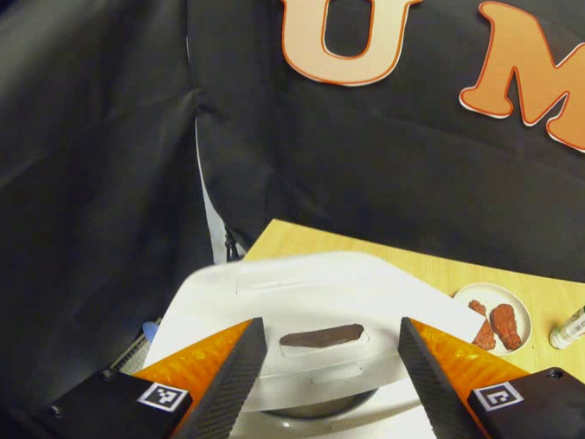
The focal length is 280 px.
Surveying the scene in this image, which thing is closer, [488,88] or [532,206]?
[488,88]

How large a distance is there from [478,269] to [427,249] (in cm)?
16.4

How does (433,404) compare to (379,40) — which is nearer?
(433,404)

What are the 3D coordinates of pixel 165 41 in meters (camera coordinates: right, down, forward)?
(-0.359, -0.518, 0.531)

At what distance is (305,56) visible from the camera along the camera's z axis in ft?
1.738

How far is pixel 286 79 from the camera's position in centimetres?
58.8

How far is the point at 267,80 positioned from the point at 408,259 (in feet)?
1.999

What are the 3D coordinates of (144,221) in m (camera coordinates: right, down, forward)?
(-0.420, 0.008, 0.705)

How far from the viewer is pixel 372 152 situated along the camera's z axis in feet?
1.968

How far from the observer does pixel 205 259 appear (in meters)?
1.077

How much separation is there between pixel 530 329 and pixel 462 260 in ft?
1.050

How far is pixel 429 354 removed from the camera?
102 millimetres

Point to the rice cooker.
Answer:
(304, 436)

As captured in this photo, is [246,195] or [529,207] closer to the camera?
[529,207]

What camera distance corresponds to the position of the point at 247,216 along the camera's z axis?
3.191 ft

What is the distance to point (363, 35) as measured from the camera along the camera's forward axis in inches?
17.47

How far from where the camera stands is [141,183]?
0.649m

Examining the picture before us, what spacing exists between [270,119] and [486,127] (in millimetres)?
529
